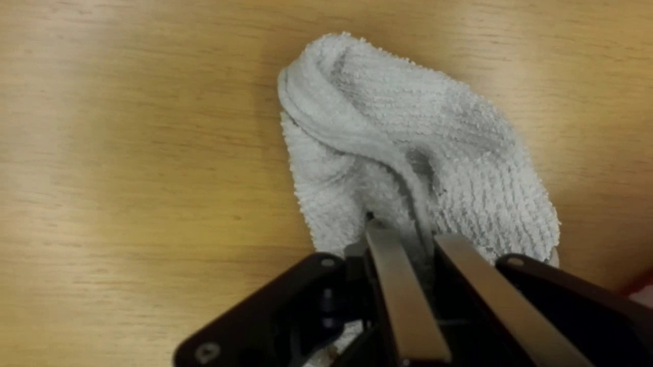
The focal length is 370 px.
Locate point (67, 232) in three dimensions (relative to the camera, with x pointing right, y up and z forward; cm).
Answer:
(-12.8, -2.3, 18.4)

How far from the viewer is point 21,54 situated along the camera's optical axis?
165 millimetres

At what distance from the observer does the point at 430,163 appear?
0.150 meters

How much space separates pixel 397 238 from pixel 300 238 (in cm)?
7.3

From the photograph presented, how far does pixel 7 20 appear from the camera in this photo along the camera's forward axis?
162mm

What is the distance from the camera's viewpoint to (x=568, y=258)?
216 mm

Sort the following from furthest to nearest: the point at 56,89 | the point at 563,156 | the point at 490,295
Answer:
the point at 563,156
the point at 56,89
the point at 490,295

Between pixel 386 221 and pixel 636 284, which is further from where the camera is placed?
pixel 636 284

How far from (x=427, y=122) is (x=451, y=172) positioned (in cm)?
2.3

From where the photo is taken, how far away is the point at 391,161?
146mm

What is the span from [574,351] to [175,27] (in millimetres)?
183

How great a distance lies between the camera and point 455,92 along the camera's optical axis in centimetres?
15.1

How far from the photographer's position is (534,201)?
146 millimetres

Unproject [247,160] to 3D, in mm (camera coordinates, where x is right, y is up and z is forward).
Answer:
(-40, 12, 185)

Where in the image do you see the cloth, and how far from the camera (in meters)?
(475, 142), 0.149 meters

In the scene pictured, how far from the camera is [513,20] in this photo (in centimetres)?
18.3

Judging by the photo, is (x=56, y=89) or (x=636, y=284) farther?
(x=636, y=284)

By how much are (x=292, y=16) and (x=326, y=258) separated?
0.116 meters
